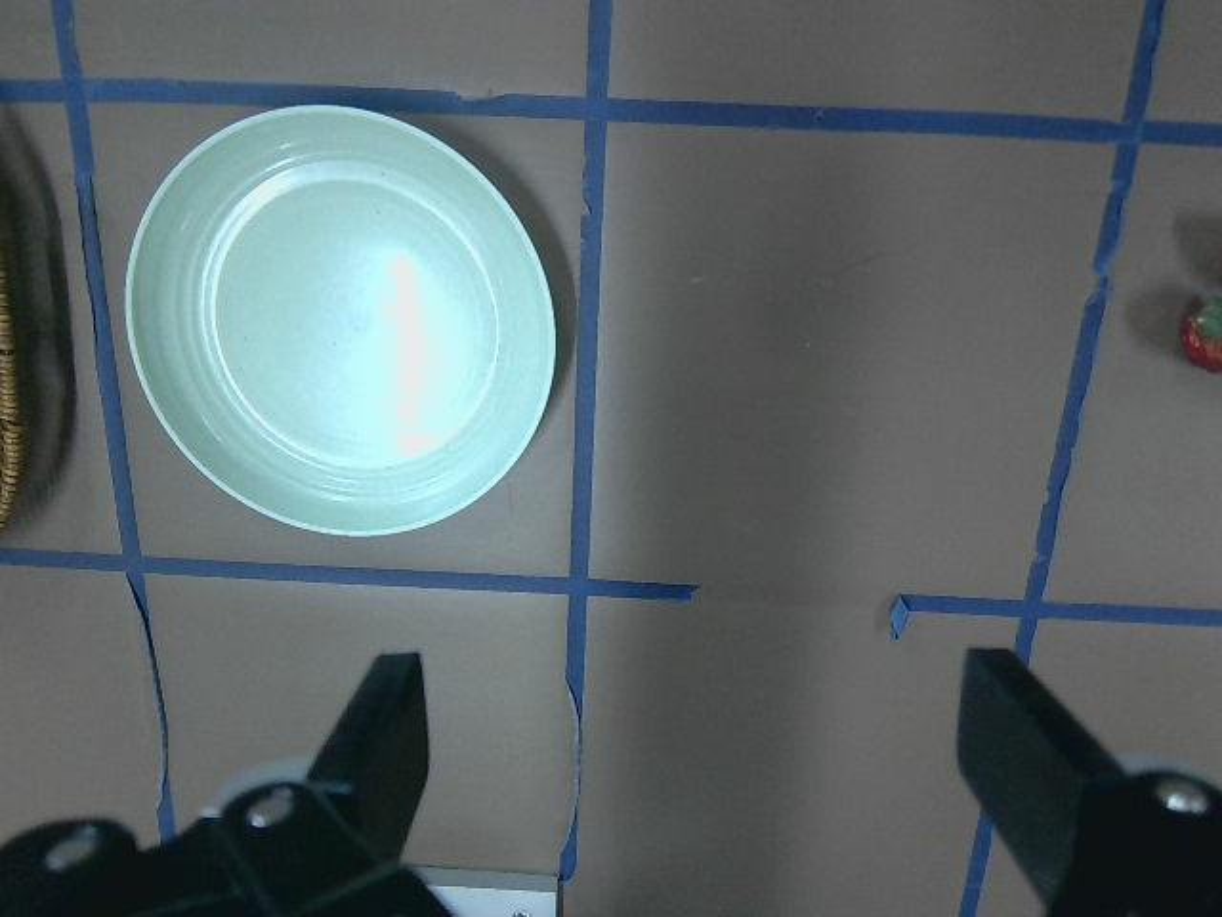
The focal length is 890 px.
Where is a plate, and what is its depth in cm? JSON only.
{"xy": [340, 323], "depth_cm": 42.3}
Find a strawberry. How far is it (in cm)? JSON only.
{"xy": [1194, 339], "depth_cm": 40.3}
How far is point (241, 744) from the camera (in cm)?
50.7
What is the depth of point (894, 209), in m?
0.408
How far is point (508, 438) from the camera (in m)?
0.427
